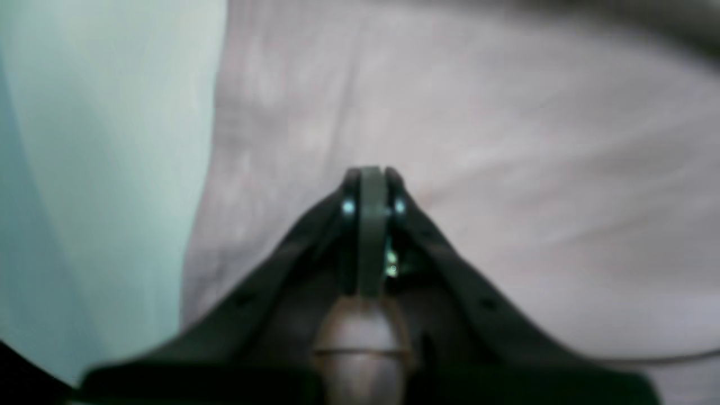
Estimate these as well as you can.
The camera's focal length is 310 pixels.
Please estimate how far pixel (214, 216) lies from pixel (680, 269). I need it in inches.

About 8 in, straight-line.

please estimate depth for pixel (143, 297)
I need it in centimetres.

Depth: 16 cm.

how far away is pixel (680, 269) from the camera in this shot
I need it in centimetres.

Roughly 13 cm from the viewpoint.

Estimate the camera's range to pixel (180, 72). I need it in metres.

0.15 m, roughly.

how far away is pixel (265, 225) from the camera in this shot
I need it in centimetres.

About 15 cm from the camera.

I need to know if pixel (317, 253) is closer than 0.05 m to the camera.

nope

